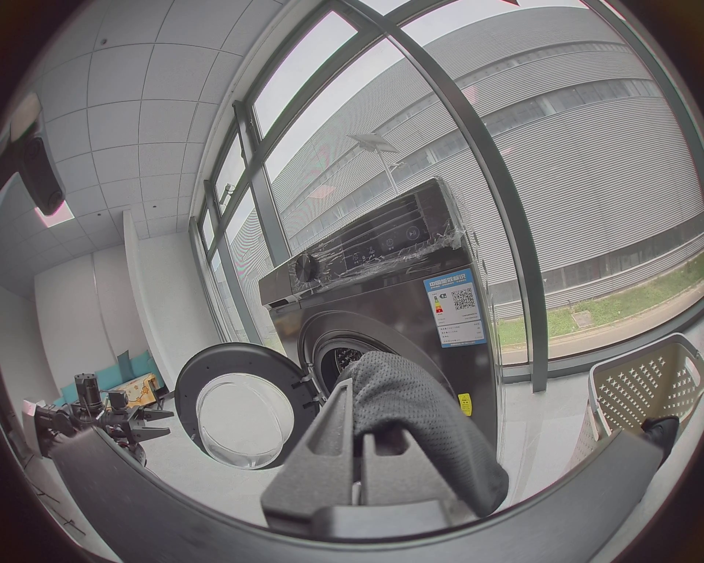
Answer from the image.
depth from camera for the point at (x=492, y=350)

22.5 centimetres

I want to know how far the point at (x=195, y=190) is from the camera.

240.8 centimetres

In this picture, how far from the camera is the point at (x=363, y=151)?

93.2 centimetres

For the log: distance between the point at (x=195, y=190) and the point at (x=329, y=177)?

289.1 centimetres

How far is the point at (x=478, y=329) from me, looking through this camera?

22.9 centimetres

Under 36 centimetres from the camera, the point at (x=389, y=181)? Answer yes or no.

No

